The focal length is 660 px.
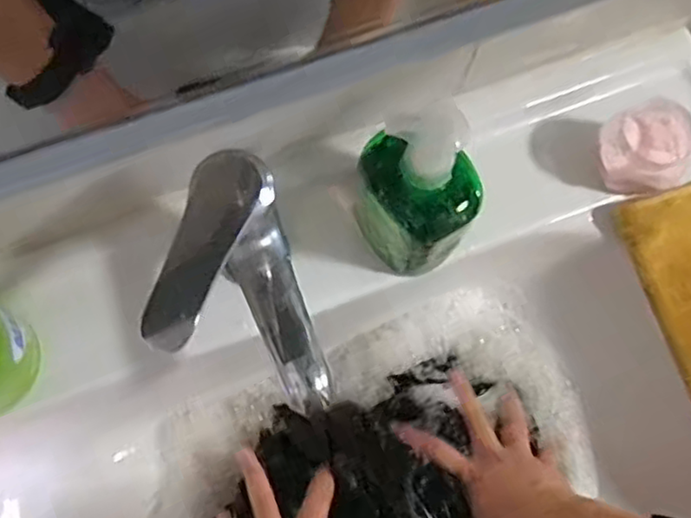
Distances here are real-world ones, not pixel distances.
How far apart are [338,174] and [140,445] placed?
29.2 cm

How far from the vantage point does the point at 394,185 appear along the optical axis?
0.43 m

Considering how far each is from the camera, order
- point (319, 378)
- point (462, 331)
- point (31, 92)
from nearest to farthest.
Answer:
point (319, 378), point (31, 92), point (462, 331)

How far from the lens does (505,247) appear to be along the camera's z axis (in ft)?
1.99

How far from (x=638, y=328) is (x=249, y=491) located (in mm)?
347

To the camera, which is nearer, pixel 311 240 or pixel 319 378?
pixel 319 378

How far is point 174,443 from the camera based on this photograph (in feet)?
1.91

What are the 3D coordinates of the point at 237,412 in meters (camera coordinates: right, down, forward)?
(-0.098, 0.140, 0.601)

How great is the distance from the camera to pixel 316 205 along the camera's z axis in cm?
52.4

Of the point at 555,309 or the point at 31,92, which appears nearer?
the point at 31,92

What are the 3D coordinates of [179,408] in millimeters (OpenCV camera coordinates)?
(-149, 134, 589)

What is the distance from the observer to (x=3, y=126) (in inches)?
23.45

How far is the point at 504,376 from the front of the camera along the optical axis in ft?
1.94

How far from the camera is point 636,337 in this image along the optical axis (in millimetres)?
571

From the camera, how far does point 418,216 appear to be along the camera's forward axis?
43.0cm

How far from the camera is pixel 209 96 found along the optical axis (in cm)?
55.6

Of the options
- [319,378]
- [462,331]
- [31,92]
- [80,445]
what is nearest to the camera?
[319,378]

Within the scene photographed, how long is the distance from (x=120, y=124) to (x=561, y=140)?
0.36 m

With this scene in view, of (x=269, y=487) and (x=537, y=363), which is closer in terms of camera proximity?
(x=269, y=487)

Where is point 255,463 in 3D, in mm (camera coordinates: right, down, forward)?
(-73, 166, 535)

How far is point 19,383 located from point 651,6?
0.58m

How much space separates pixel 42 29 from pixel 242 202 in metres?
0.23

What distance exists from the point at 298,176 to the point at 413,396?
211 mm
